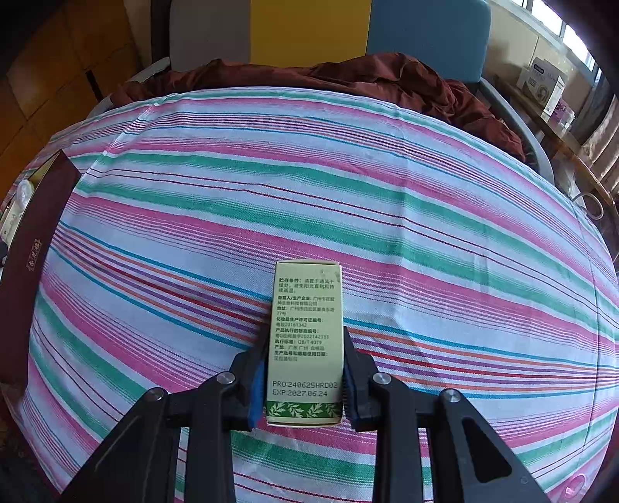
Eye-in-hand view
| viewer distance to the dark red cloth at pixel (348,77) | 0.295 m |
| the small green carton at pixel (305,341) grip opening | 0.030 m |
